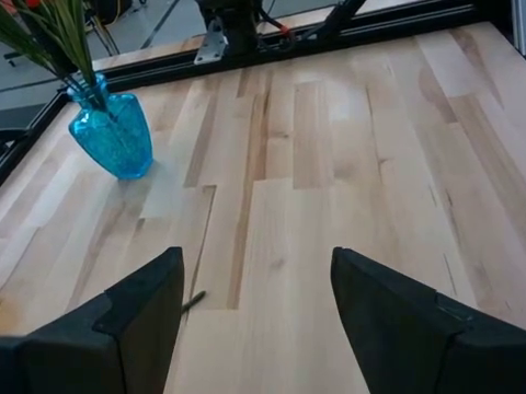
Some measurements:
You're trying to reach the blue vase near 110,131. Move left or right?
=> Going by the photo, left.
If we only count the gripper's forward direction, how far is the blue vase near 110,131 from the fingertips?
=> 321 mm in the pointing direction.
